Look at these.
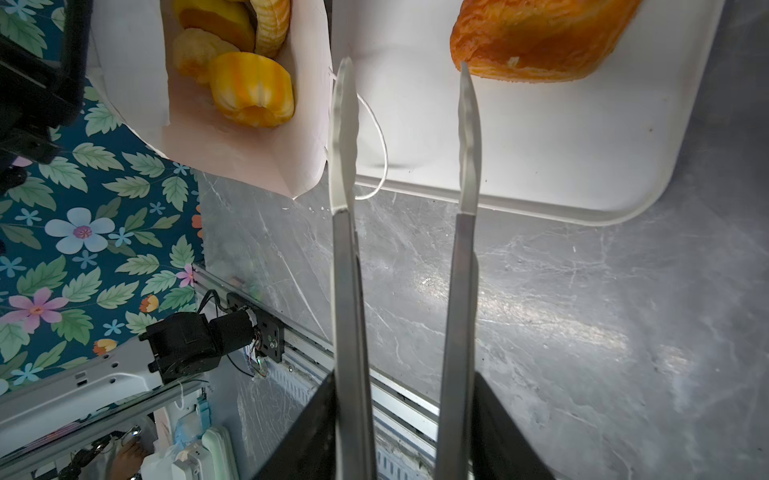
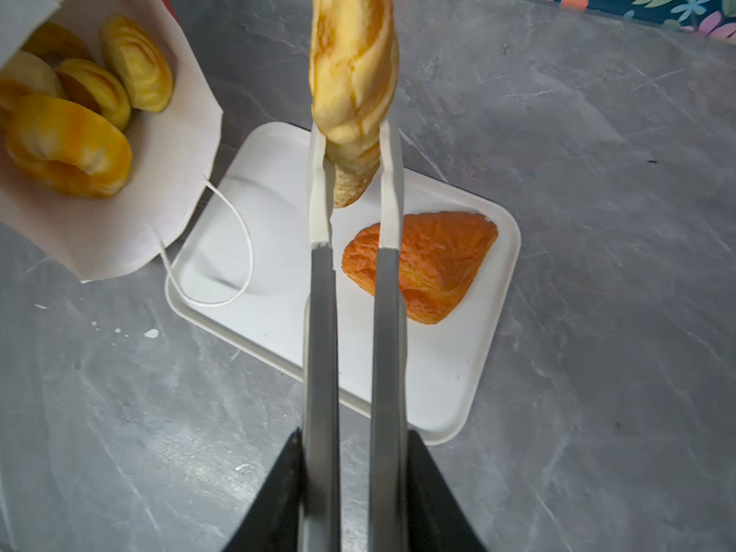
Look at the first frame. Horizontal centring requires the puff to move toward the left.
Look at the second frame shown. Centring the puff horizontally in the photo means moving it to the right.
